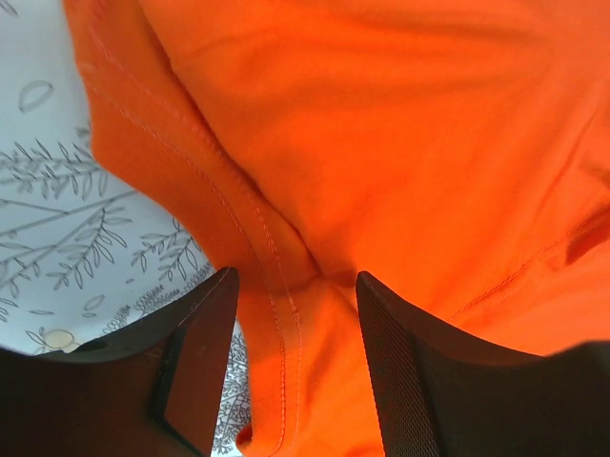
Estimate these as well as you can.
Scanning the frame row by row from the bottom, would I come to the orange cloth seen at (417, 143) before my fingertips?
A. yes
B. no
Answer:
B
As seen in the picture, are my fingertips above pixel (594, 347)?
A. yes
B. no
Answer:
A
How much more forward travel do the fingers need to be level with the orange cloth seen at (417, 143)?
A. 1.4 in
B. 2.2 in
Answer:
A
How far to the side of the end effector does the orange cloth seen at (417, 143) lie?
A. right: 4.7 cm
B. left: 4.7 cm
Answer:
A
